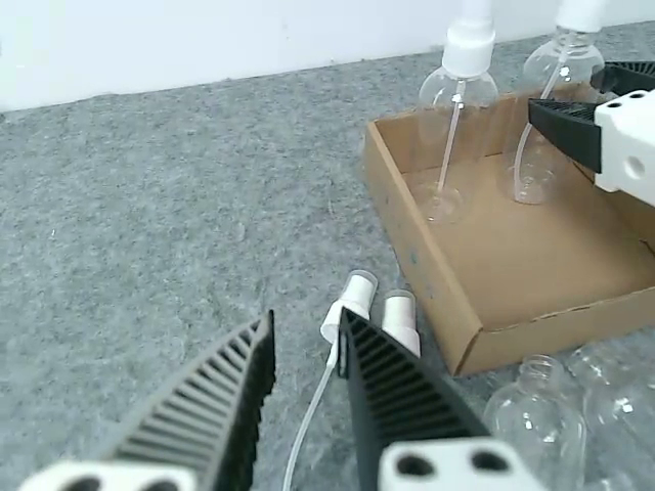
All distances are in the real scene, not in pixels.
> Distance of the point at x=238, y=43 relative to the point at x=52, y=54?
It comes to 161 millimetres.
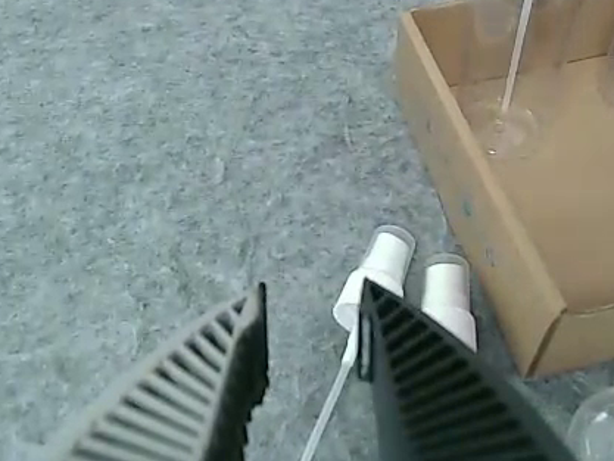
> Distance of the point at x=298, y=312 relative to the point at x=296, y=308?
It comes to 2 millimetres.
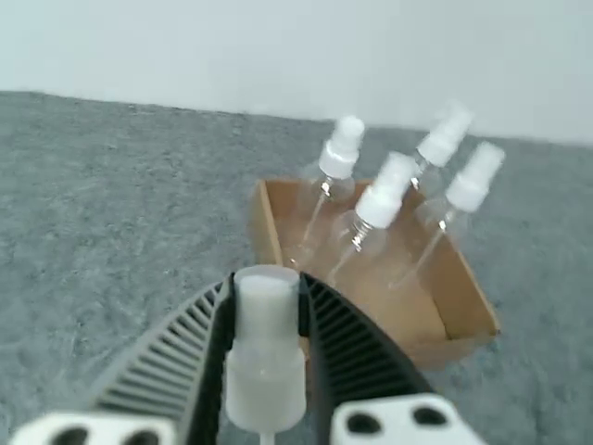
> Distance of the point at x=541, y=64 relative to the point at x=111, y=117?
It comes to 542 millimetres.
